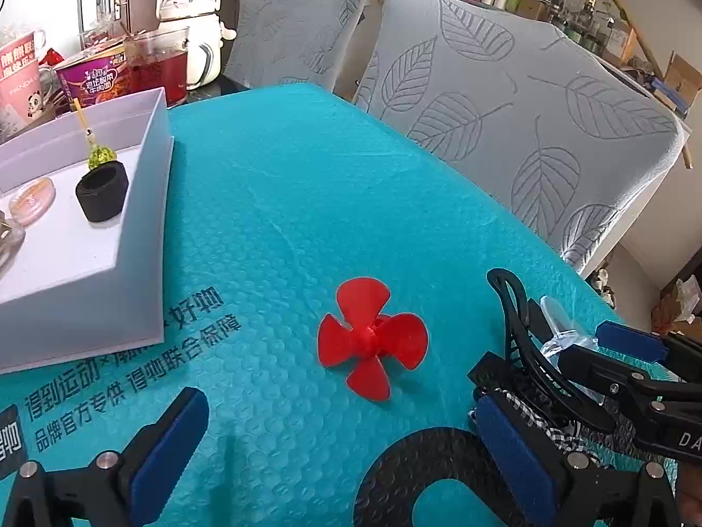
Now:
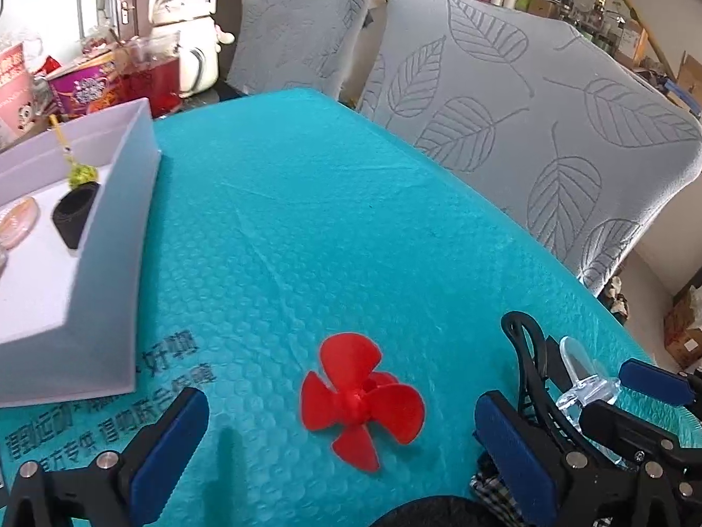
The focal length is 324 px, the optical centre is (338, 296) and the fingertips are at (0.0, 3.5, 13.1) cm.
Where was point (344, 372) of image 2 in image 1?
[358, 311]
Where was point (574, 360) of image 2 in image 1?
[553, 316]
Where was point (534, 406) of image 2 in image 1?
[519, 351]
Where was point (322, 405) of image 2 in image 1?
[338, 343]
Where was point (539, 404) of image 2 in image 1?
[524, 351]
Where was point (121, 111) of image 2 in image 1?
[137, 98]
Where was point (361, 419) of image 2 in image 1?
[374, 351]
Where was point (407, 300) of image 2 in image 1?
[404, 264]
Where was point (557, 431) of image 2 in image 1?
[544, 375]
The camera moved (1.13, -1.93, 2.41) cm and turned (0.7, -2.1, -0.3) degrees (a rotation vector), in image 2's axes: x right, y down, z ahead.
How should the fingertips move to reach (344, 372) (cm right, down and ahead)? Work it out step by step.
Same point in image 1: (358, 311)
Lens distortion: small
With the camera's turn undone = (358, 311) rotated by (-0.7, 2.1, 0.3) degrees = (370, 315)
Parallax in y = 315 − 372 = -57 px
Pixels from centre = 315 − 296 = 19 px
Depth = (focal length × move down − pixels from centre × move ahead) ÷ parallax = (324 × (-1.93) − 19 × 2.41) ÷ (-57) = (-625.32 − 45.79) ÷ (-57) = -671.11 ÷ (-57) = 11.8 cm
Right of the camera = (x − centre x) × depth ÷ focal length = (344 − 338) × 11.8 ÷ 324 = 0.2 cm
Down from the camera = (y − centre y) × depth ÷ focal length = (372 − 296) × 11.8 ÷ 324 = 2.8 cm
Offset = (right, down, depth) − fingertips = (0.2, 2.8, 11.8) − (0.0, 3.5, 13.1) = (0.2, -0.7, -1.3) cm
Would closing now pinch that exact spot? yes
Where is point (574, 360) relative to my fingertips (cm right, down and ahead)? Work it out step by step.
Same point in image 1: (553, 316)
Lens distortion: too large to triangulate
Estimated depth ≈ 13.4 cm
Right of the camera ≈ 12.3 cm
Down from the camera ≈ 3.4 cm
Offset = (right, down, depth) − fingertips = (12.3, 3.4, 13.4) − (0.0, 3.5, 13.1) = (12.3, -0.1, 0.3) cm
Would closing now pinch that exact spot? no
